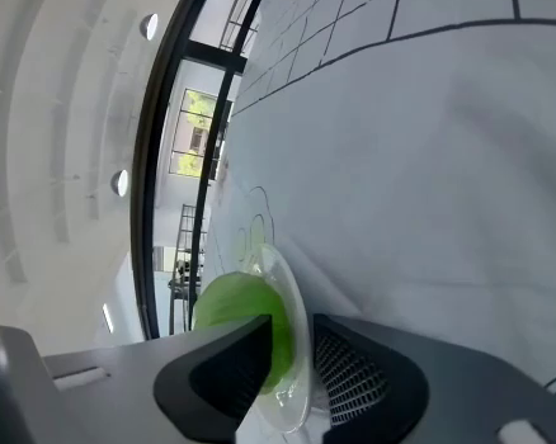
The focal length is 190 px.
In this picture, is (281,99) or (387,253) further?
(281,99)

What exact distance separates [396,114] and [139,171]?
0.680 m

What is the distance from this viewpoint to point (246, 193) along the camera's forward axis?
27.3 cm

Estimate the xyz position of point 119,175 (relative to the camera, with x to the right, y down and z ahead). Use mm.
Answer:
(-2778, -788, 2836)

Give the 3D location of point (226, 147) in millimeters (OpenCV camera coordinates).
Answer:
(-136, -193, 478)

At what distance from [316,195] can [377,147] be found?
5.2 centimetres

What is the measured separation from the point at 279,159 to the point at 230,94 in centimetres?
55.8

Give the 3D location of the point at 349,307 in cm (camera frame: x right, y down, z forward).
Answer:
(3.7, 4.5, 9.2)

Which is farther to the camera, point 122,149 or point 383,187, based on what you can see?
point 122,149

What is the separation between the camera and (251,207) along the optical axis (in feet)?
0.803

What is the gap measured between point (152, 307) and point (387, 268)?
36.24 inches

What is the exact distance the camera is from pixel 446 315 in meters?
0.051

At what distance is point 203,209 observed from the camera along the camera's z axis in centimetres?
68.1

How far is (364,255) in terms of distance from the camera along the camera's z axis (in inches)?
3.47

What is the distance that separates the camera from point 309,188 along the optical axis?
5.36 inches

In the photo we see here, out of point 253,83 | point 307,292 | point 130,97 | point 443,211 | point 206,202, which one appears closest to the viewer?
point 443,211

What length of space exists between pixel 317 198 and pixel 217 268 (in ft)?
1.116

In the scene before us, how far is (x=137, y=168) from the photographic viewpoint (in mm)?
524

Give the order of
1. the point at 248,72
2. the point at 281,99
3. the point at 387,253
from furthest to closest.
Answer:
the point at 248,72 > the point at 281,99 > the point at 387,253

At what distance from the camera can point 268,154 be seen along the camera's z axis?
0.703 ft

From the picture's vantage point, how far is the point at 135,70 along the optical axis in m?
3.353

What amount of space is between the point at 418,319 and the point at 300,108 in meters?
0.177

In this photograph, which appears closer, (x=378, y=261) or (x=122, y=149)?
(x=378, y=261)
